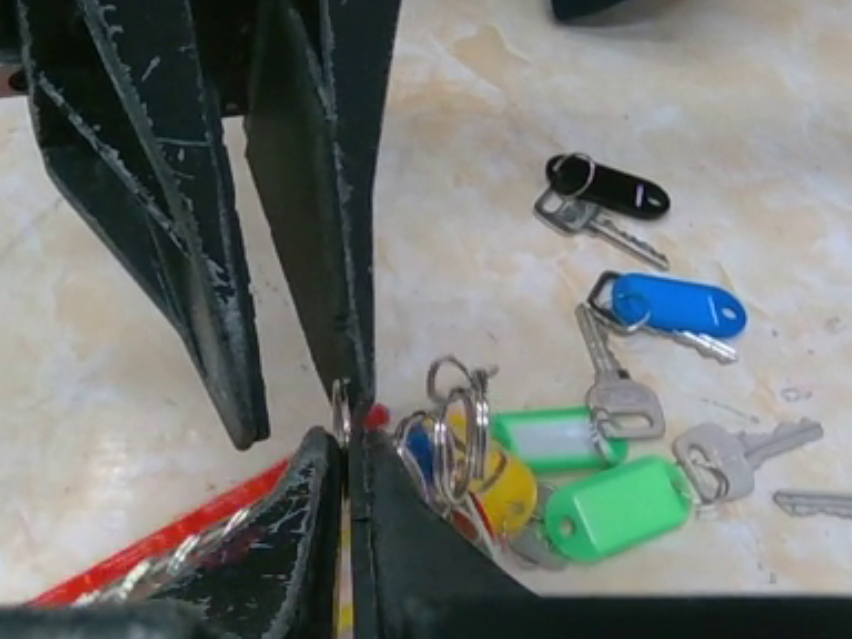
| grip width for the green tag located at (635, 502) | 21 mm |
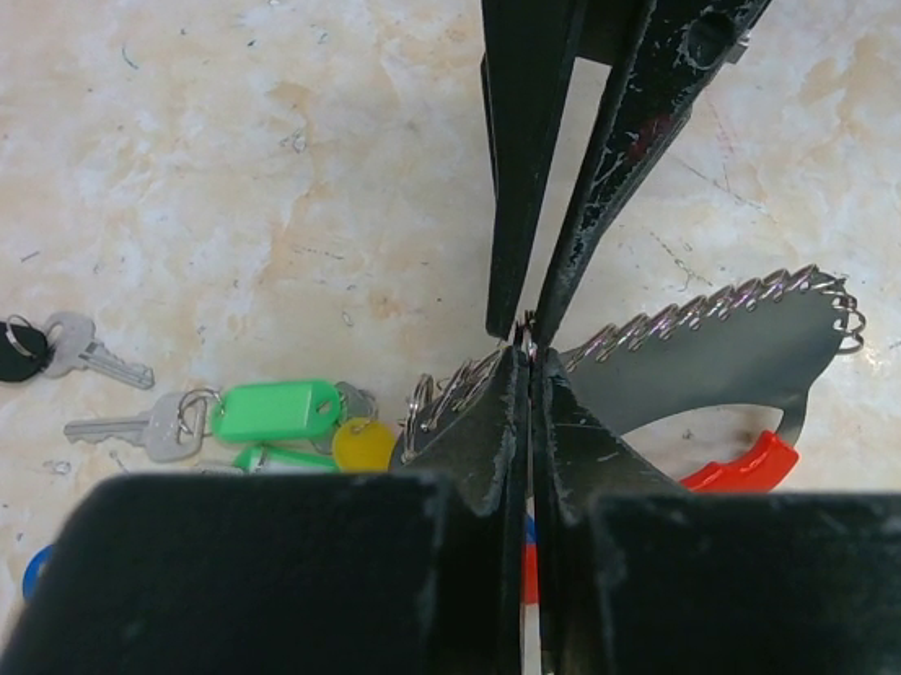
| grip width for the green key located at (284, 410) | 21 mm |
